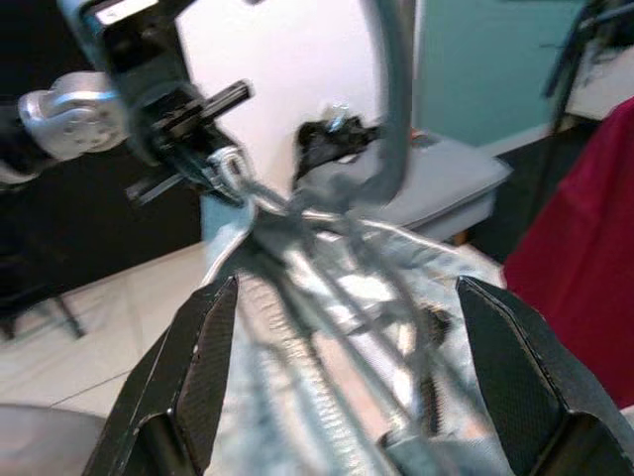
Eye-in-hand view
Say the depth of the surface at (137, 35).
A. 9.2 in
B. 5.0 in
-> A
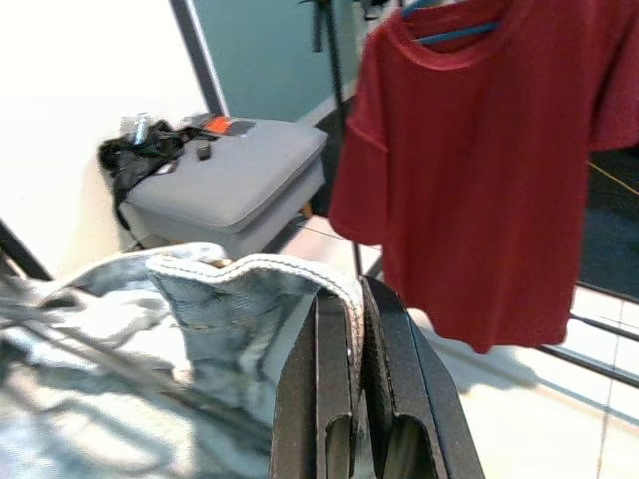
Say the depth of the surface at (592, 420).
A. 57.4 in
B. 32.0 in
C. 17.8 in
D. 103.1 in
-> B
